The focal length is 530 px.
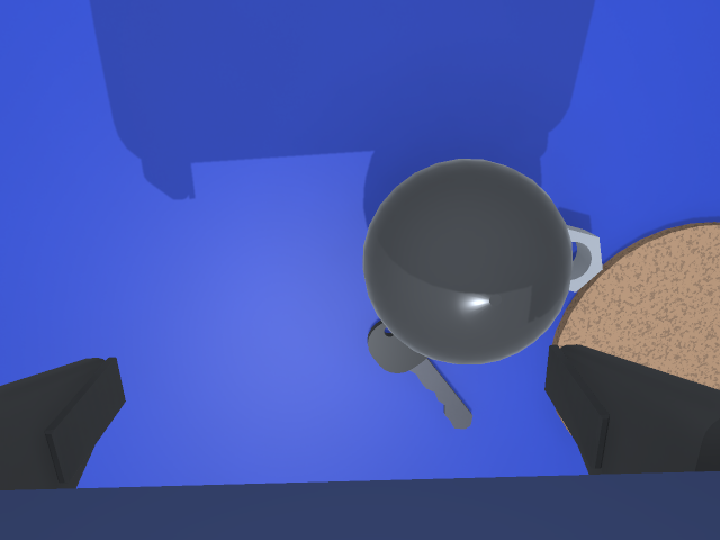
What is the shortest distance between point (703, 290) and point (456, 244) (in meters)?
0.117

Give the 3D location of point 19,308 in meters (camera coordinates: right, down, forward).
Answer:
(-0.112, 0.013, 0.173)

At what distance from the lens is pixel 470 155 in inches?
6.56

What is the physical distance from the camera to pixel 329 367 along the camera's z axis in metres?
0.187

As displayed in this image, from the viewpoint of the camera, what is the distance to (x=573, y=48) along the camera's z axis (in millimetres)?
158

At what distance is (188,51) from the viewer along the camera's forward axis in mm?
151

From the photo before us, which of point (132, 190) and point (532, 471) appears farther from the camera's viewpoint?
point (532, 471)

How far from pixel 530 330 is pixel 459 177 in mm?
41

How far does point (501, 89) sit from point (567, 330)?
0.085 meters

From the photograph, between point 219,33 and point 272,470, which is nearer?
point 219,33

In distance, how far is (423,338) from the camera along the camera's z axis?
0.131 meters

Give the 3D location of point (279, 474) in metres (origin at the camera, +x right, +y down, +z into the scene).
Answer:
(-0.031, 0.078, 0.200)

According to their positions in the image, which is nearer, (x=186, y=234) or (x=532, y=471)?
(x=186, y=234)

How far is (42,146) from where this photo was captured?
15.7cm

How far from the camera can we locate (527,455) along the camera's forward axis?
0.205 metres

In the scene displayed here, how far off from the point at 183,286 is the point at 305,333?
1.71 inches

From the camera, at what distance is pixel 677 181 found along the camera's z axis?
0.174 m
